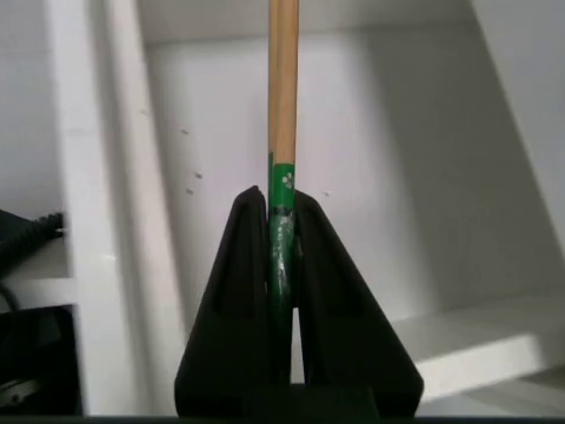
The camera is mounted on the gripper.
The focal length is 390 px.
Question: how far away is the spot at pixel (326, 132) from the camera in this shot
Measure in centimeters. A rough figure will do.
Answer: ~35 cm

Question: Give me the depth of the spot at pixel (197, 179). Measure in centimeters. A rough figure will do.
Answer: ~33 cm

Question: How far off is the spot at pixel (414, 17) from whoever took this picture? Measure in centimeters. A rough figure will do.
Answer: ~39 cm

